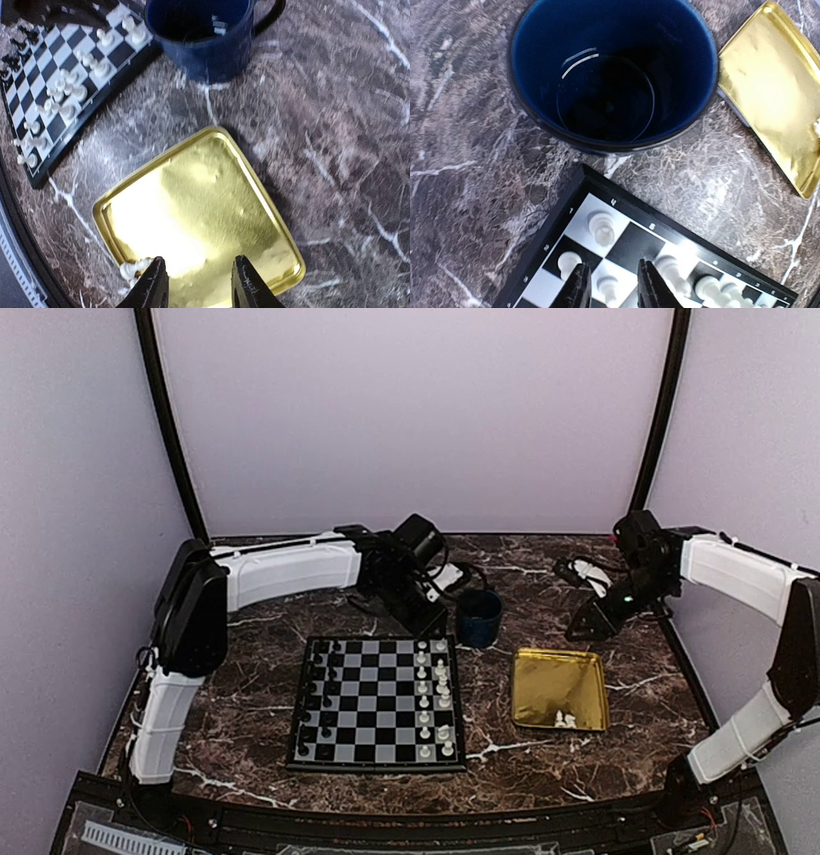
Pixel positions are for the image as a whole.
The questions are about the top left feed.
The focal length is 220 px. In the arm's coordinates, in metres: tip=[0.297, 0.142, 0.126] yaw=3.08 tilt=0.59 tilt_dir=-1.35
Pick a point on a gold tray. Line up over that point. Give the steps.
Gold tray: pixel (211, 212)
Spot straight below the gripper: (222, 222)
Offset right in the image ≈ -0.010 m
Offset up in the image ≈ 0.009 m
Image right, in the arm's axes = (cos(yaw), sin(yaw)) = (cos(3.08), sin(3.08)) = (-0.998, 0.062)
Image up, in the arm's axes = (-sin(yaw), cos(yaw)) = (-0.062, -0.998)
Move = offset right × image right + offset up × image up = -0.010 × (-0.998, 0.062) + 0.009 × (-0.062, -0.998) = (0.009, -0.010) m
Goal = tip + move = (0.297, 0.142) + (0.009, -0.010) = (0.306, 0.132) m
Length of the move = √(0.009² + (-0.010)²) = 0.013 m
Lined up already (within 0.02 m)? 0.013 < 0.02, so yes
